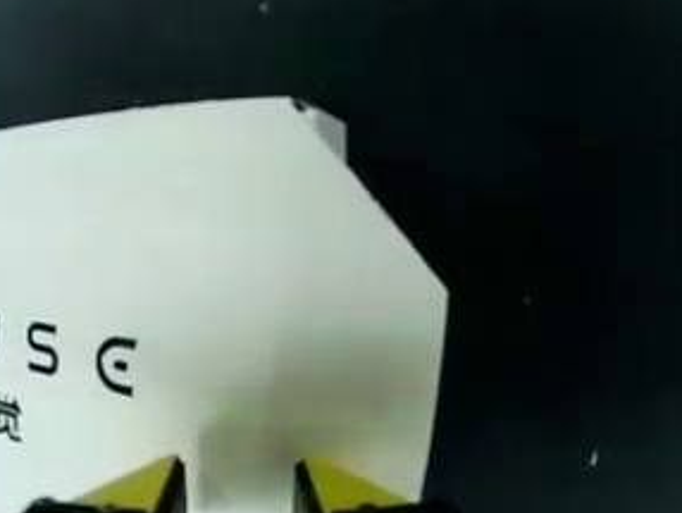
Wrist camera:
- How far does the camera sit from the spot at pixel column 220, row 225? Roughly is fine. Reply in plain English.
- The range from the camera to the spot at pixel column 220, row 225 is 108 millimeters.
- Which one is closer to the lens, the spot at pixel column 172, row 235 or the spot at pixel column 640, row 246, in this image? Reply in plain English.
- Comparing how far the spot at pixel column 172, row 235 and the spot at pixel column 640, row 246 are from the camera, the nearer is the spot at pixel column 172, row 235.
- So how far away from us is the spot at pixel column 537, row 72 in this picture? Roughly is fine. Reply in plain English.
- From the lens, the spot at pixel column 537, row 72 is about 133 millimeters away.
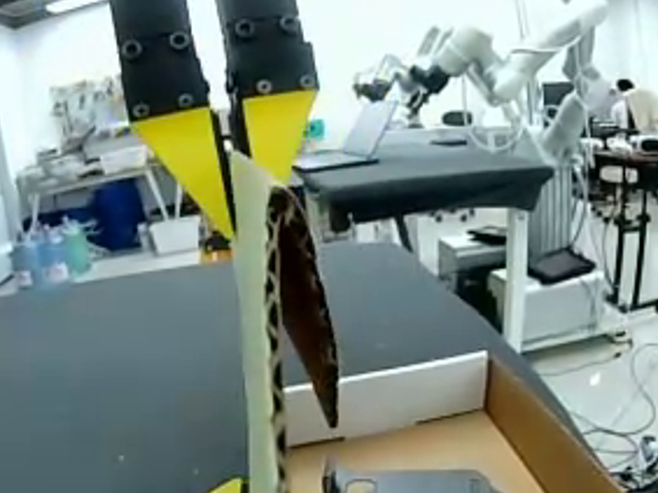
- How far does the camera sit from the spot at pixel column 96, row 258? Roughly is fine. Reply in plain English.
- The range from the camera to the spot at pixel column 96, row 258 is 4080 millimeters.
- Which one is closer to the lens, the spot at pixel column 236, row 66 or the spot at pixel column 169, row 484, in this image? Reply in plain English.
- Comparing how far the spot at pixel column 236, row 66 and the spot at pixel column 169, row 484 are from the camera, the nearer is the spot at pixel column 236, row 66.
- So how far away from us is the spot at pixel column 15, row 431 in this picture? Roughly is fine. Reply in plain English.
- From the lens, the spot at pixel column 15, row 431 is about 292 millimeters away.
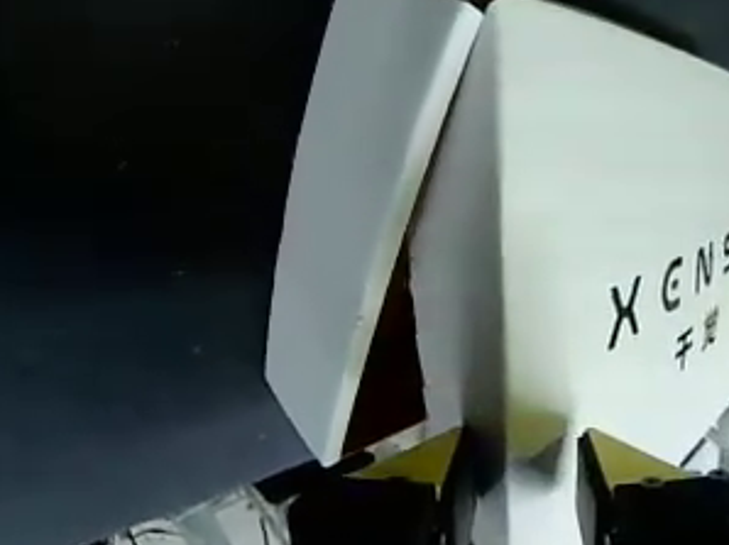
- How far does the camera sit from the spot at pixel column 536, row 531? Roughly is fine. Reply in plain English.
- The range from the camera to the spot at pixel column 536, row 531 is 104 millimeters.
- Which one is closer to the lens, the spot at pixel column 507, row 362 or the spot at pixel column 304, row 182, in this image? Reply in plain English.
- Comparing how far the spot at pixel column 507, row 362 and the spot at pixel column 304, row 182 are from the camera, the nearer is the spot at pixel column 507, row 362.
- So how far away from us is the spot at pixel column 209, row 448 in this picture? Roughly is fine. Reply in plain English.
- From the lens, the spot at pixel column 209, row 448 is about 194 millimeters away.
